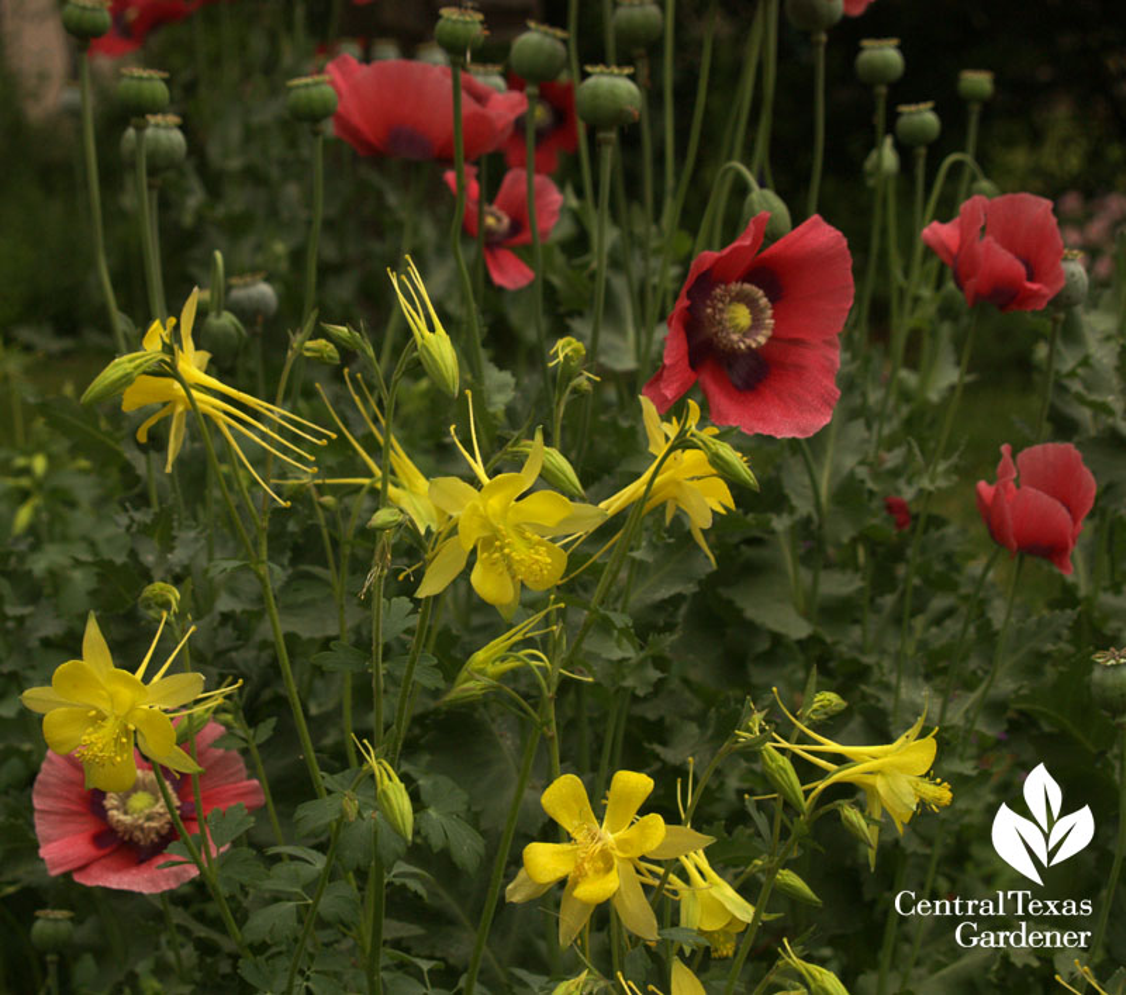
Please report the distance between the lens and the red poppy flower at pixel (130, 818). Roughly 0.873 meters from the viewpoint.
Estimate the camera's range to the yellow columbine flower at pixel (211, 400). Around 0.741 meters.
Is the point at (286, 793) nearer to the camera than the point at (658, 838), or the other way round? That would be the point at (658, 838).
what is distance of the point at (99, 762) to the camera Close to 0.693 meters.
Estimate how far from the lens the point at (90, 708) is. The point at (90, 708) sits about 0.701 meters away.
